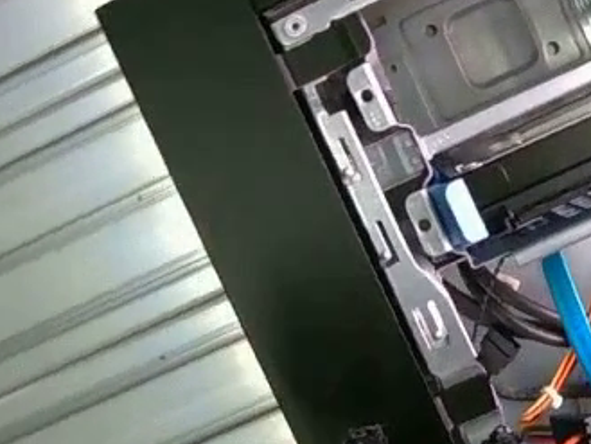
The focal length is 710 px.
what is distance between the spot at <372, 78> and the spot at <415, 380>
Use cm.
7.5
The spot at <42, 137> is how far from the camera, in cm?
35.8
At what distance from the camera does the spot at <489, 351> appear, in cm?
27.4
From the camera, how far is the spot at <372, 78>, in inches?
7.0
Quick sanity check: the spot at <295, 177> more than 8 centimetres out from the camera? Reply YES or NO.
YES.
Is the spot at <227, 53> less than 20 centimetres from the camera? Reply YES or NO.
YES.
